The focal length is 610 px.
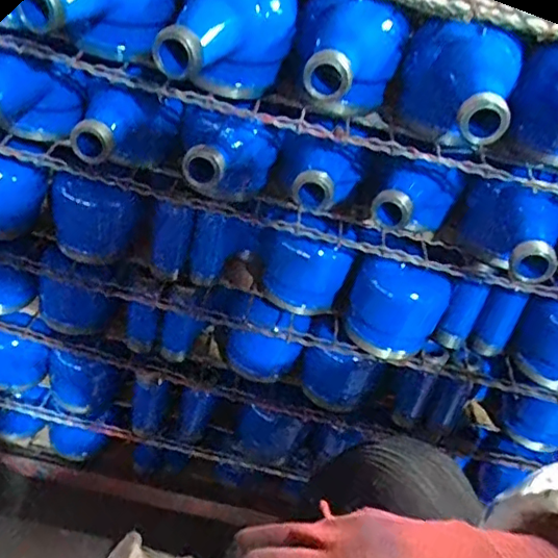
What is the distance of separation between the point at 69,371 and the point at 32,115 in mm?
305

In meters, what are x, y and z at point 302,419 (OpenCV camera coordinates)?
(0.025, 0.149, 0.647)

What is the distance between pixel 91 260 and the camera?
1.916 feet

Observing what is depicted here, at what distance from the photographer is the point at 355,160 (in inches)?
20.20

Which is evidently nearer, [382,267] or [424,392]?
[382,267]

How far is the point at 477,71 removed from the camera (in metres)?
0.405

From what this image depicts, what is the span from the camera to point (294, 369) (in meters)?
0.653

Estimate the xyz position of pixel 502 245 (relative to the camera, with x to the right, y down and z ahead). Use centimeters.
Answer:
(20.2, -3.1, 55.1)

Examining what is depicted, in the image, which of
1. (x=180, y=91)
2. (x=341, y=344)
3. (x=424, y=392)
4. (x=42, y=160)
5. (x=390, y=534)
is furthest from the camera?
(x=424, y=392)

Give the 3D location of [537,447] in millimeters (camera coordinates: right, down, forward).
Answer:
(279, 182, 662)

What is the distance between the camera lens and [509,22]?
40.5 centimetres

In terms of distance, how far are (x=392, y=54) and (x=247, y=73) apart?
10.9cm

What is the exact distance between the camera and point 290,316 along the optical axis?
1.960 ft

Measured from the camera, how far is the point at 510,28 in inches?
15.97

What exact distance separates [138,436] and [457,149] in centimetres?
46.9

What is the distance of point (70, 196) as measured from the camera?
0.560 m

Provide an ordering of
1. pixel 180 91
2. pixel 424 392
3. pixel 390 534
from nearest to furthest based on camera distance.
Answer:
pixel 390 534 < pixel 180 91 < pixel 424 392

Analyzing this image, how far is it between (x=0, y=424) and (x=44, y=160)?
1.347 ft

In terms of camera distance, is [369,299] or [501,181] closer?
[501,181]

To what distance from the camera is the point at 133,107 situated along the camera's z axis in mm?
465

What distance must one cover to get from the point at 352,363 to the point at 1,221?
14.53 inches

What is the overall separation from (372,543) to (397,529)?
1.8 centimetres

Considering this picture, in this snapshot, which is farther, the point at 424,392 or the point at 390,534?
the point at 424,392
